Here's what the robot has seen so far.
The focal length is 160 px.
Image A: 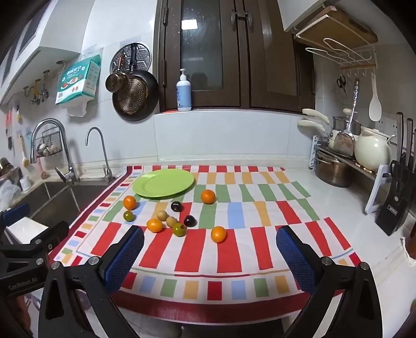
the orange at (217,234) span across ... 3.2 centimeters.
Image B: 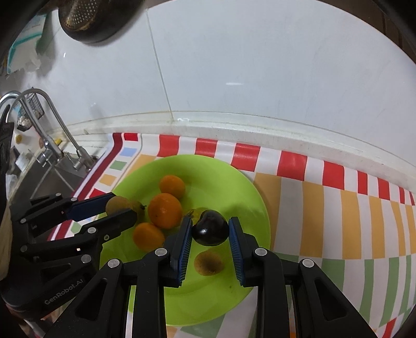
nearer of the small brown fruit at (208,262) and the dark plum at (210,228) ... The dark plum.
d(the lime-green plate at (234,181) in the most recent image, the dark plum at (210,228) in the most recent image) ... 9.6 centimeters.
